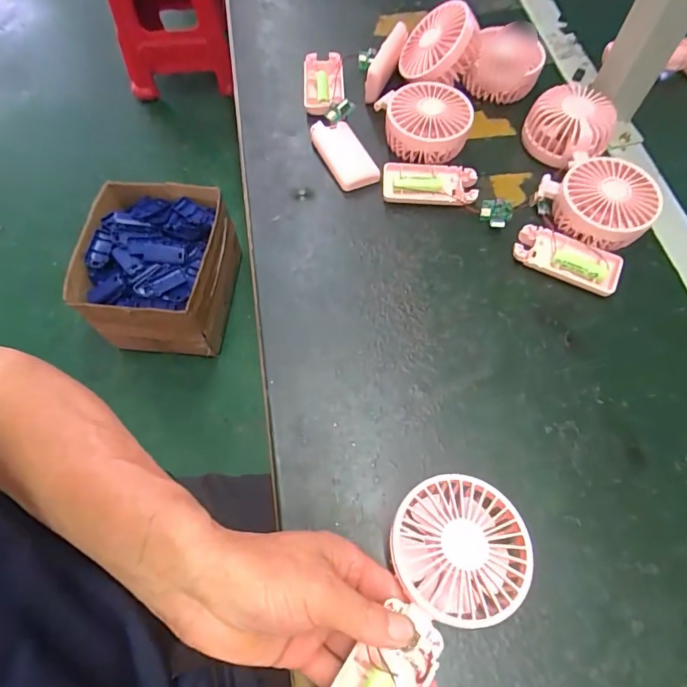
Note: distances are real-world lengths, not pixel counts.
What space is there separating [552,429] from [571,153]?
0.290 m

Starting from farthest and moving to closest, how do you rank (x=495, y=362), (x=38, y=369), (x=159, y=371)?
1. (x=159, y=371)
2. (x=495, y=362)
3. (x=38, y=369)

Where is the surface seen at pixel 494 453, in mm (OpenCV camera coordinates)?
(119, 87, 350)

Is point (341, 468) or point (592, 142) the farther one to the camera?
point (592, 142)

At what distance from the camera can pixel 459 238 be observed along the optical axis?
437 mm

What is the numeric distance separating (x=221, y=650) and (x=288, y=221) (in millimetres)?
347

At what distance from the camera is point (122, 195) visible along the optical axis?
105.4 cm

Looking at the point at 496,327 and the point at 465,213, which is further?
the point at 465,213

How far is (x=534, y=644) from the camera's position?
29.7 cm

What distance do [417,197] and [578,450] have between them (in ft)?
0.909

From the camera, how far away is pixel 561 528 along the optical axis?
1.072 ft

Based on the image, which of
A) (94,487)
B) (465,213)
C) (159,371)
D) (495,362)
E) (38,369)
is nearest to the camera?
(94,487)

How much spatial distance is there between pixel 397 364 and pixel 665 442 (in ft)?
0.727

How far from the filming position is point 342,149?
0.461 metres

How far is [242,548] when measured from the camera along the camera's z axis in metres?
0.250

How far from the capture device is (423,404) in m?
0.366

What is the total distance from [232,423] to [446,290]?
0.823m

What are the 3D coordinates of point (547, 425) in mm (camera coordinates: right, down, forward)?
(165, 66, 360)

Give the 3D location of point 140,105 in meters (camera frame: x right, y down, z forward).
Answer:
(-0.720, -0.845, 1.578)

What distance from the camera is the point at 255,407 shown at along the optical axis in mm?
1107

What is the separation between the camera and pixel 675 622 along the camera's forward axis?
30.2 cm

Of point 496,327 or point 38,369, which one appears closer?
point 38,369

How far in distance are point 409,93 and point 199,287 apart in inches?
26.45
